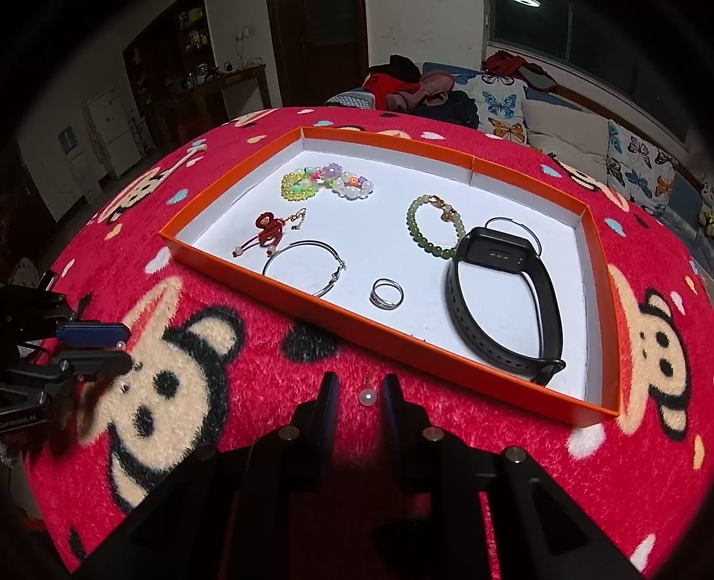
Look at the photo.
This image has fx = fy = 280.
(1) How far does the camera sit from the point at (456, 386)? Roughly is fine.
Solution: 124 millimetres
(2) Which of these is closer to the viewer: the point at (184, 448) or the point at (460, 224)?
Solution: The point at (184, 448)
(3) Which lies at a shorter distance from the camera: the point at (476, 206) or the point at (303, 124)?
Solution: The point at (476, 206)
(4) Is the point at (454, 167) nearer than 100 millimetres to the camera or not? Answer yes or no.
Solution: No
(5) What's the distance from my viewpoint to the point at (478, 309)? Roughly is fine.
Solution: 145 millimetres
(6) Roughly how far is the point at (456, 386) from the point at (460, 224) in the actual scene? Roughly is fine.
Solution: 117 millimetres
